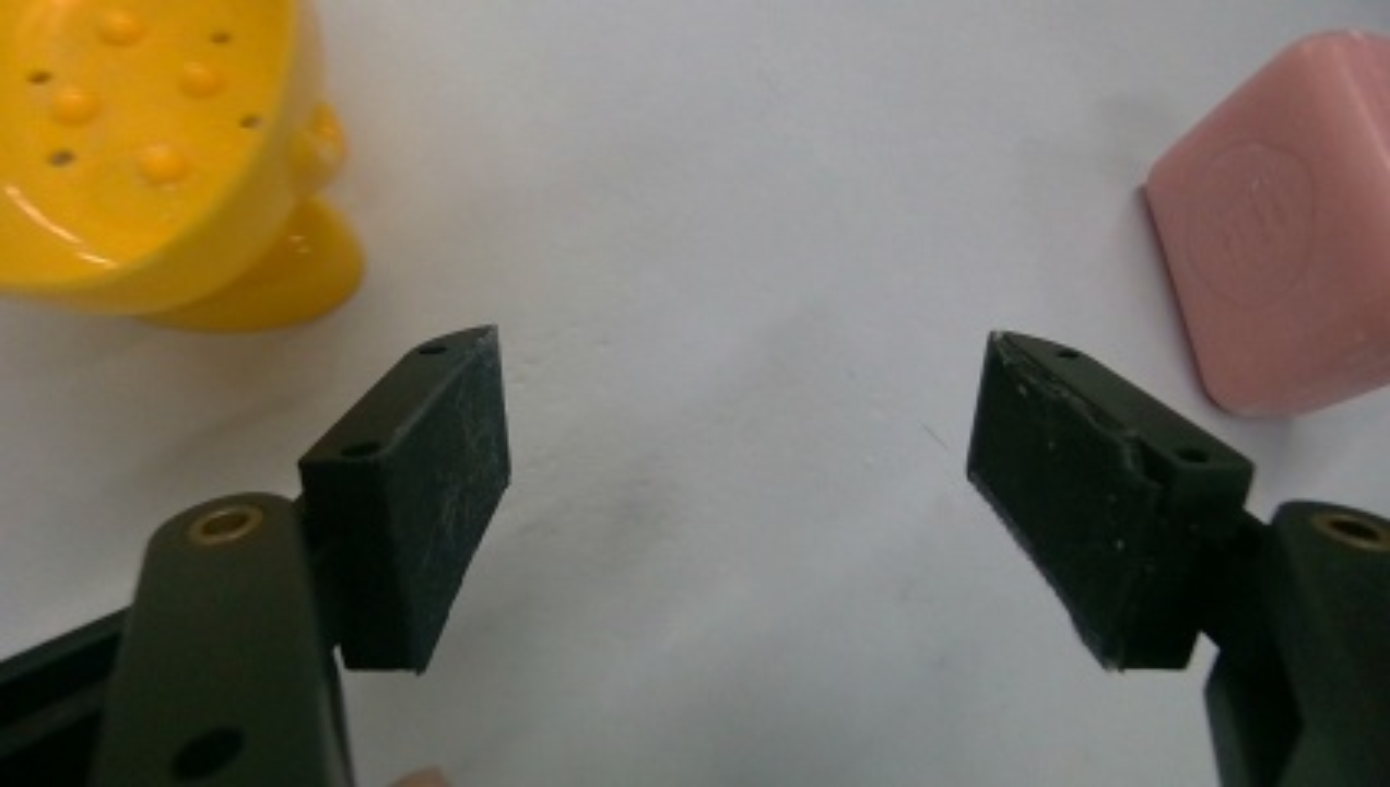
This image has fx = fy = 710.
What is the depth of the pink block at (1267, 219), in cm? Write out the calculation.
Physical size ≈ 8.2 cm
Edges: (1267, 67), (1267, 414)
Size in the image = 414 - 67 = 347 px
Depth = focal length * physical size / size in the image = 710 * 8.2 / 347 = 16.8 cm
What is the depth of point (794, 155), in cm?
18.9
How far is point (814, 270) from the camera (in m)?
0.17
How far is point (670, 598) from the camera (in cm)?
13.8
